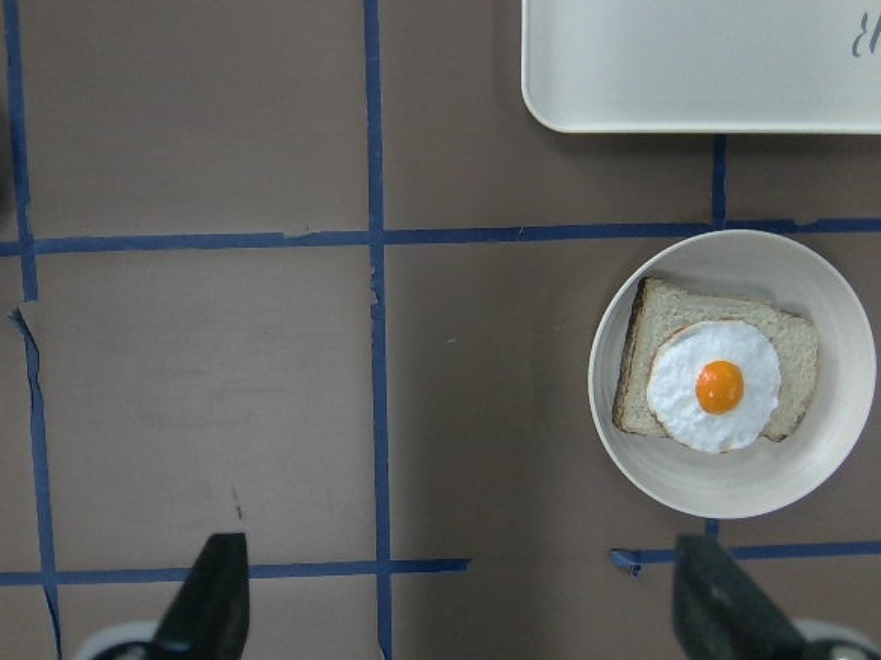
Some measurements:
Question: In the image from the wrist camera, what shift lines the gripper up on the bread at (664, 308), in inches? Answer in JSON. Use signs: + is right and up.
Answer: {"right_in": 6.4, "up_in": 0.6}

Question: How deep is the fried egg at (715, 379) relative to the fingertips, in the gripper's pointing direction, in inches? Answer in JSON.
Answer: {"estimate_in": 12.1}

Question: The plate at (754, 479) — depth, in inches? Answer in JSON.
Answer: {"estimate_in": 19.5}

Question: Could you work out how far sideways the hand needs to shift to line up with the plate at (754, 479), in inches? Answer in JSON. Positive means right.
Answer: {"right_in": 9.3}

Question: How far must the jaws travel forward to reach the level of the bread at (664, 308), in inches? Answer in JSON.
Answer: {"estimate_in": 12.6}

